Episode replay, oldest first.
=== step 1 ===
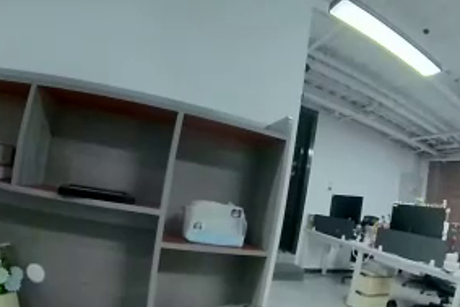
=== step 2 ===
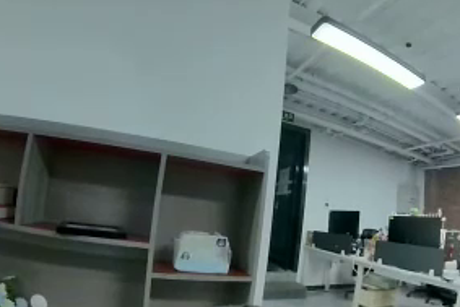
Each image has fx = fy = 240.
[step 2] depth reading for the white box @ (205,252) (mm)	574
